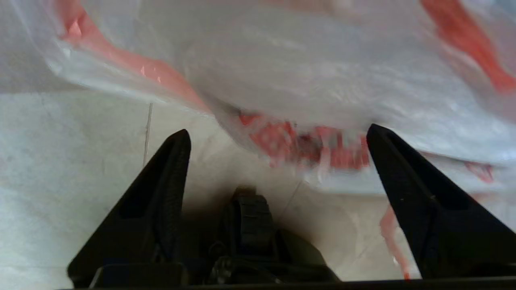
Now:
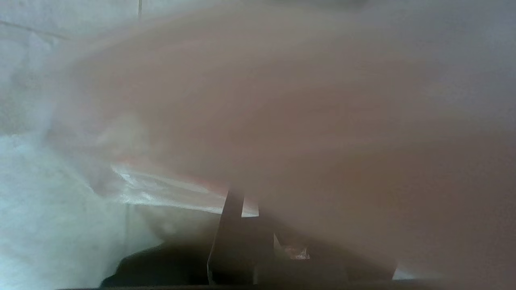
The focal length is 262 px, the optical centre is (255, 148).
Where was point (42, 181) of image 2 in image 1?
[64, 142]
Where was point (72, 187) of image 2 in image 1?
[91, 149]
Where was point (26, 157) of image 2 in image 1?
[52, 116]
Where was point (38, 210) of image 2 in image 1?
[58, 170]
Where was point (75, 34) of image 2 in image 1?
out of view
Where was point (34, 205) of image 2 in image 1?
[55, 165]
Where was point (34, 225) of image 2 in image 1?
[53, 185]
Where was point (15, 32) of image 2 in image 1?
out of view
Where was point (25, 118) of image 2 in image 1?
[54, 77]
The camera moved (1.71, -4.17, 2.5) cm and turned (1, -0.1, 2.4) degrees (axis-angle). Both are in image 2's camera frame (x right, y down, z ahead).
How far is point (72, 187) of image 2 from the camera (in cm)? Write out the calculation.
Match in image 1: (91, 149)
Lens distortion: small
Corrected for the turn = (91, 149) rotated by (-1, 0.1, -2.4) degrees = (92, 160)
Disparity in y = 160 - 187 = -27 px
Pixels from centre = 160 - 148 = 12 px
Depth = (focal length · move down - pixels from centre · move ahead) / disparity = (262 · (-4.17) - 12 · 2.5) / (-27) = (-1092.54 - 30) / (-27) = -1122.54 / (-27) = 41.6 cm
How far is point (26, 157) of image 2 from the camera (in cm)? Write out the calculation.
Match in image 1: (52, 116)
Lens distortion: small
Corrected for the turn = (52, 116) rotated by (-1, 0.1, -2.4) degrees = (52, 129)
Disparity in y = 129 - 157 = -28 px
Pixels from centre = 129 - 148 = -19 px
Depth = (focal length · move down - pixels from centre · move ahead) / disparity = (262 · (-4.17) - (-19) · 2.5) / (-28) = (-1092.54 - (-47.5)) / (-28) = -1045.04 / (-28) = 37.3 cm
